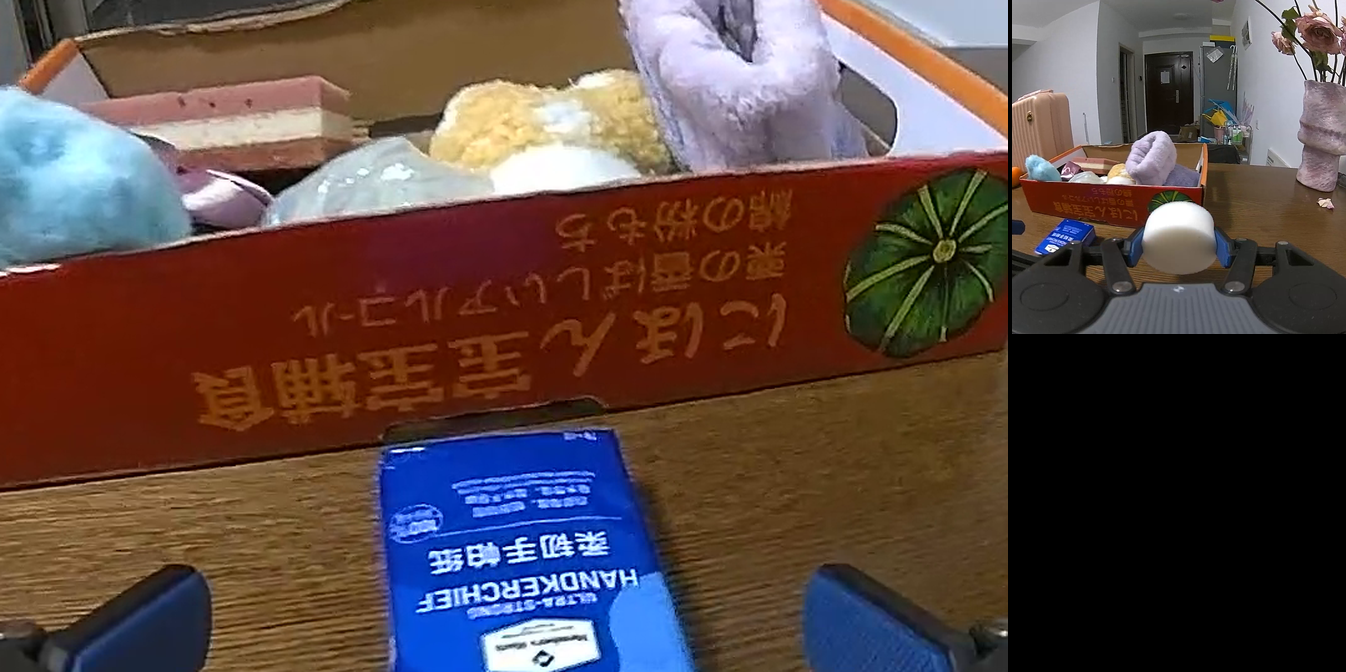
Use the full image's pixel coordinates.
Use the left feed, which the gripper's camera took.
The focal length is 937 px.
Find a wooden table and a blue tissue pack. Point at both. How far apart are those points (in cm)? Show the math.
Wooden table: at (956, 378), depth ~ 25.2 cm
Blue tissue pack: at (528, 609), depth ~ 16.4 cm
Gap across the image ~ 13.3 cm
Depth gap = 25.2 - 16.4 = 8.8 cm
Straight-line distance = sqrt(gap across the image**2 + depth gap**2) = sqrt(13.3**2 + 8.8**2) = 15.9 cm
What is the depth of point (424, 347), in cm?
22.5
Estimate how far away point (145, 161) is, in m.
0.196
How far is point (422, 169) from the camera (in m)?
0.238
